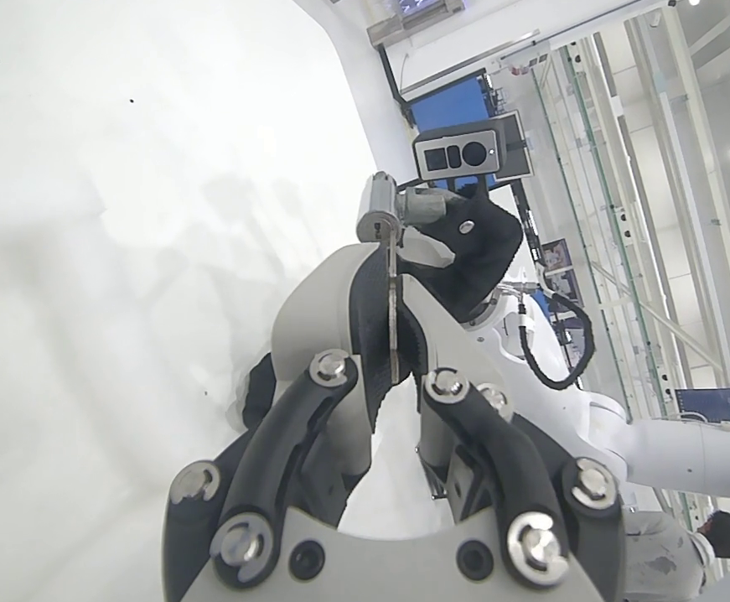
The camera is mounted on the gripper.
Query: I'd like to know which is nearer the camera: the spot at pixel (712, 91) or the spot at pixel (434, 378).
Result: Checking the spot at pixel (712, 91) against the spot at pixel (434, 378), the one with less depth is the spot at pixel (434, 378).
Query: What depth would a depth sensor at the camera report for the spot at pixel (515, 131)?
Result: Relative to the camera, the spot at pixel (515, 131) sits at a depth of 2.27 meters.
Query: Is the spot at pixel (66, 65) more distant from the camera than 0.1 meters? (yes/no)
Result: Yes
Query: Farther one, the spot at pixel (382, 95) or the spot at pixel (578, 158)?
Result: Of the spot at pixel (382, 95) and the spot at pixel (578, 158), the one with the larger depth is the spot at pixel (578, 158).
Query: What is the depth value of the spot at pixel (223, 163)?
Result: The distance from the camera to the spot at pixel (223, 163) is 0.33 meters.
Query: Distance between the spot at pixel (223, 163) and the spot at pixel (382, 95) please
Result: The spot at pixel (223, 163) and the spot at pixel (382, 95) are 3.94 meters apart.
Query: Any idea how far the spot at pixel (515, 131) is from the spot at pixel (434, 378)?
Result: The real-world distance between the spot at pixel (515, 131) and the spot at pixel (434, 378) is approximately 2.56 meters.
